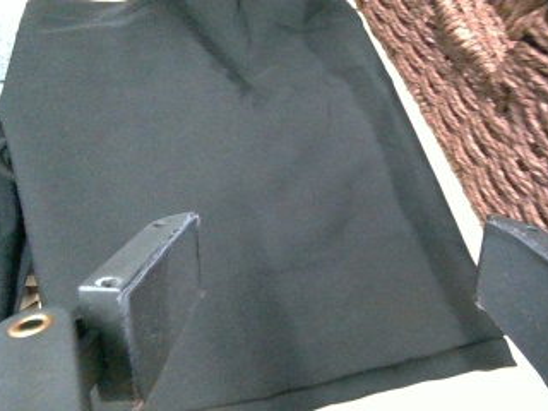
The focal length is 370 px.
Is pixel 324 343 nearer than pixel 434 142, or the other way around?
pixel 324 343

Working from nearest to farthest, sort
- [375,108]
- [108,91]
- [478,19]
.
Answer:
1. [478,19]
2. [375,108]
3. [108,91]

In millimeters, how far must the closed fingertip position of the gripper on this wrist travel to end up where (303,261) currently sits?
83

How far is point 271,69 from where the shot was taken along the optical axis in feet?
0.77

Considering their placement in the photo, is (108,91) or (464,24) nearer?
(464,24)

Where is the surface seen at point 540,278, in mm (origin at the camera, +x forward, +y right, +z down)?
(72, 55, 15)

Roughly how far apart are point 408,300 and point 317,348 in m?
0.05

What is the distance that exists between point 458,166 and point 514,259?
0.15 m

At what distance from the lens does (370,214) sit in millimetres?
196

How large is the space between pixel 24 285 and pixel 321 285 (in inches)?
6.65

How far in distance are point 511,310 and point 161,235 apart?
0.08m

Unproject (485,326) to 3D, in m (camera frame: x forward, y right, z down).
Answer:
(0.174, 0.104, 0.059)

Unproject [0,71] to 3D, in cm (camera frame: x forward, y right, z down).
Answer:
(111.6, -77.9, -38.5)

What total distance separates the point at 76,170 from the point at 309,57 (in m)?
0.16

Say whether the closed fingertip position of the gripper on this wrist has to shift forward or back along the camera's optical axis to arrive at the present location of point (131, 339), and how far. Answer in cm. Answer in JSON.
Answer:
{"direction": "back", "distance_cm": 4.4}

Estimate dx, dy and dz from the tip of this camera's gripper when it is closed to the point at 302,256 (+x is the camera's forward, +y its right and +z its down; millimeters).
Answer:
(81, -2, 18)

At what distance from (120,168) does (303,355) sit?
144 mm

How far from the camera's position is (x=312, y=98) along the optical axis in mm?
221

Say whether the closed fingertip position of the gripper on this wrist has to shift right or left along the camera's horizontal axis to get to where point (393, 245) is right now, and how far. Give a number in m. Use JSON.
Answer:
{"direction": "right", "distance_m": 0.045}

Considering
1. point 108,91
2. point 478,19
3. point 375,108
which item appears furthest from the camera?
point 108,91

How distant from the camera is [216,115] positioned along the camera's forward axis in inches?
8.86

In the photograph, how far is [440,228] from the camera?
19.3 centimetres

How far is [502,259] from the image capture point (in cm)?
8.4

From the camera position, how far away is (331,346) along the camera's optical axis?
0.581 ft

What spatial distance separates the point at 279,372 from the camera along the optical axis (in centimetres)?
17.4

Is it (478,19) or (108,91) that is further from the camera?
(108,91)

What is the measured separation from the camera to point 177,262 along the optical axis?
87 mm
